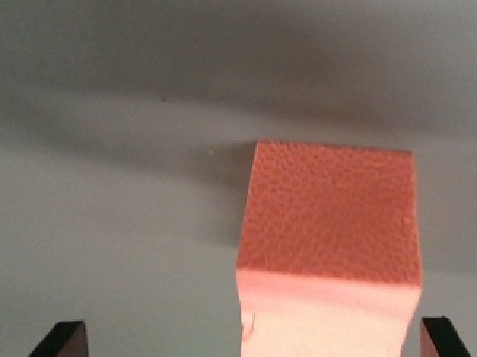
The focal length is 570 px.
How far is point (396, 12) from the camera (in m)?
0.17
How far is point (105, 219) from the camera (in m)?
0.25
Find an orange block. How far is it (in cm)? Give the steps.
Pixel: (331, 254)
Edges: (237, 250), (422, 267)
Size in pixels = sqrt((422 - 237)^2 + (267 - 250)^2) = 186 px
Physical size: about 5.8 cm
Depth = focal length * physical size / size in pixels = 570 * 5.8 / 186 = 17.8 cm
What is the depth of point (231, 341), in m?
0.31
